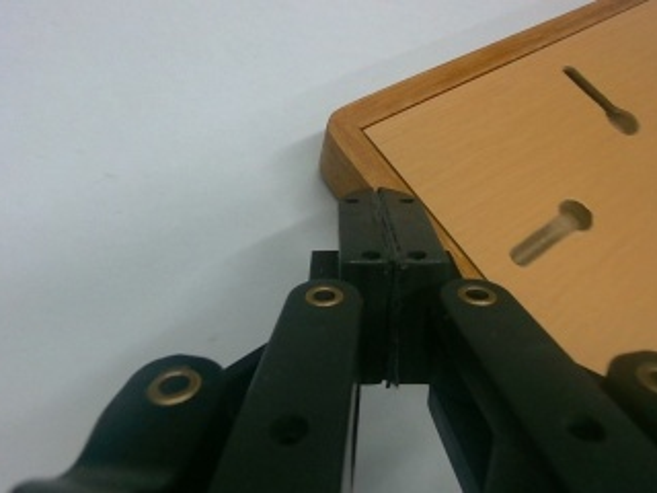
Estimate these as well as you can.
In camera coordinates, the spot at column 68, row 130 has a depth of 13.0 centimetres.
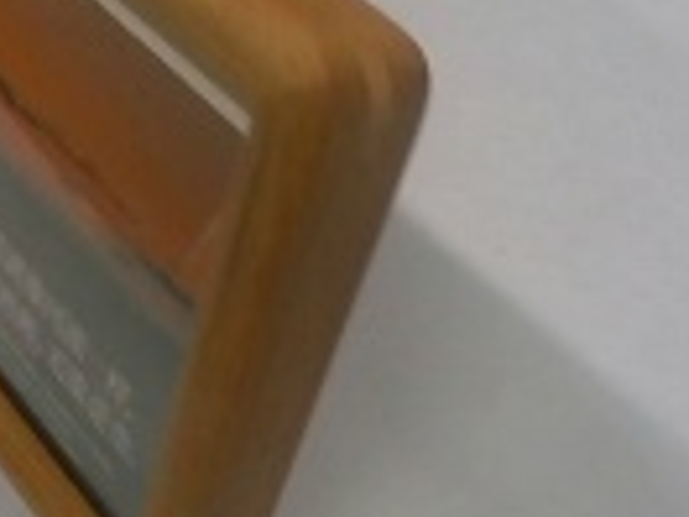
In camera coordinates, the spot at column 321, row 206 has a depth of 15.8 centimetres.
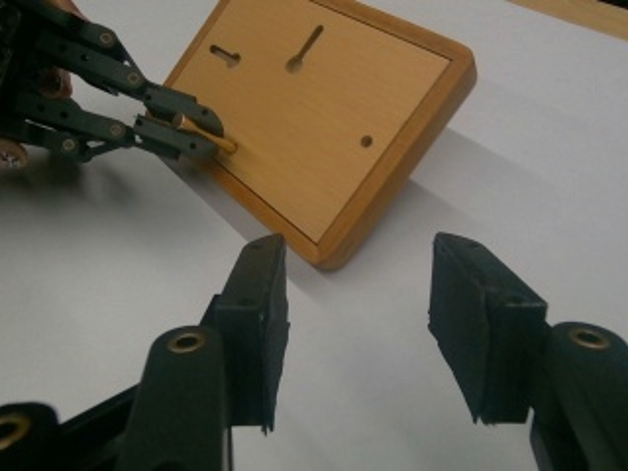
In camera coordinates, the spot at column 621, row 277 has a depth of 20.3 centimetres.
